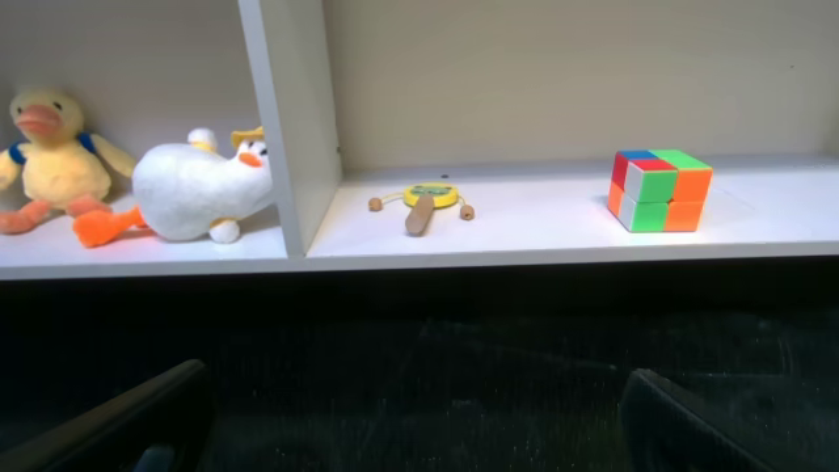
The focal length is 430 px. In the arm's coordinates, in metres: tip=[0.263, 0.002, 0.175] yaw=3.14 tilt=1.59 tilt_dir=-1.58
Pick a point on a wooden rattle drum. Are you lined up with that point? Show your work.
Wooden rattle drum: at (433, 196)
Going straight down, the gripper lands: below the picture
Gap right in the picture ~ 0.005 m
Gap up in the picture ~ 0.289 m
Picture right, in the arm's axes = (cos(yaw), sin(yaw)) = (cos(3.14), sin(3.14)) = (-1.000, 0.002)
Picture up, in the arm's axes = (-sin(yaw), cos(yaw)) = (-0.002, -1.000)
Move = gap right * picture right + gap up * picture up = 0.005 * (-1.000, 0.002) + 0.289 * (-0.002, -1.000) = (-0.006, -0.289) m
New position = tip + move = (0.263, 0.002) + (-0.006, -0.289) = (0.257, -0.287) m
Length of the move = sqrt((-0.006)**2 + (-0.289)**2) = 0.289 m
Lined up (within 0.02 m)? 0.289 >= 0.02, so no
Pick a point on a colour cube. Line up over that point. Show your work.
Colour cube: at (660, 177)
Going straight down, the gripper lands: below the picture
Gap right in the picture ~ 0.169 m
Gap up in the picture ~ 0.222 m
Picture right, in the arm's axes = (cos(yaw), sin(yaw)) = (cos(3.14), sin(3.14)) = (-1.000, 0.002)
Picture up, in the arm's axes = (-sin(yaw), cos(yaw)) = (-0.002, -1.000)
Move = gap right * picture right + gap up * picture up = 0.169 * (-1.000, 0.002) + 0.222 * (-0.002, -1.000) = (-0.169, -0.222) m
New position = tip + move = (0.263, 0.002) + (-0.169, -0.222) = (0.094, -0.220) m
Length of the move = sqrt((-0.169)**2 + (-0.222)**2) = 0.279 m
Lined up before moving (within 0.02 m)? 0.279 >= 0.02, so no
